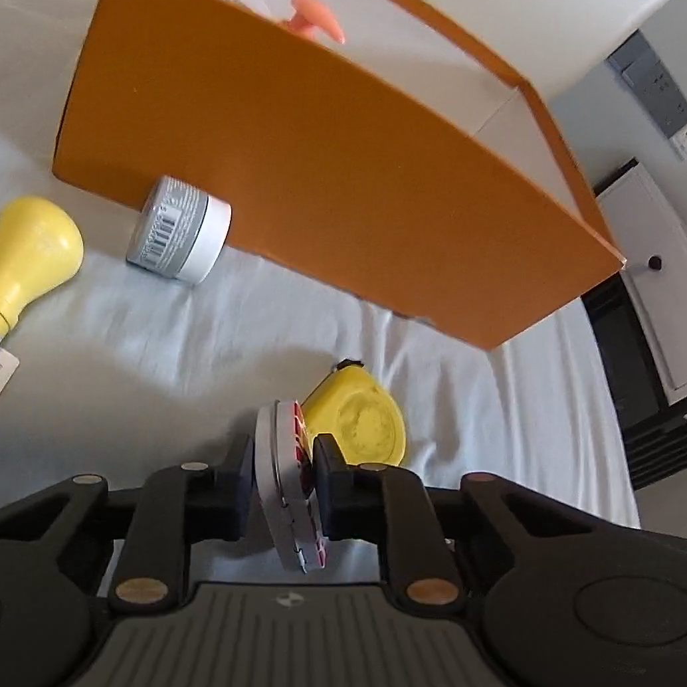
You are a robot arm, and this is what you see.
Starting from the middle of the photo, should the arm slide right or left to avoid the grey-and-white jar at (x=181, y=231)?
right

If someone looked at this image through the back of the sheet, on which side of the tape measure at (x=357, y=420) would they see the grey-and-white jar at (x=181, y=231), right or left?
right

Looking from the bottom of the picture upward, is the tape measure at (x=357, y=420) seen earlier than the yellow bulb-shaped bottle at (x=5, y=291)?
yes

